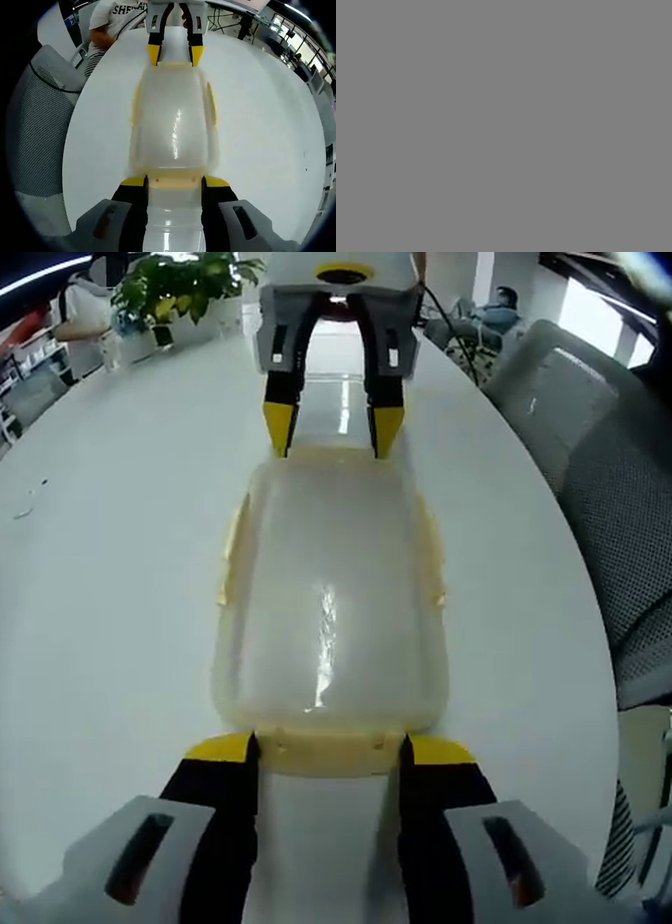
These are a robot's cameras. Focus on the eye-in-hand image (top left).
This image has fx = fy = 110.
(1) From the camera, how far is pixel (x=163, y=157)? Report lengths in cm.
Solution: 13
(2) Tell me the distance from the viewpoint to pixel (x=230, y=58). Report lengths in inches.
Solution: 8
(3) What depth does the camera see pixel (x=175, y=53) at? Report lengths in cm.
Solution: 20
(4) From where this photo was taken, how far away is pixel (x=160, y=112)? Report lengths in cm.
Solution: 15
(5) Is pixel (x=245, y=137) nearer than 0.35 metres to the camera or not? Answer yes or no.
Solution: yes
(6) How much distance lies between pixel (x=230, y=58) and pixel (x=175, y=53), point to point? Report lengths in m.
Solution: 0.14
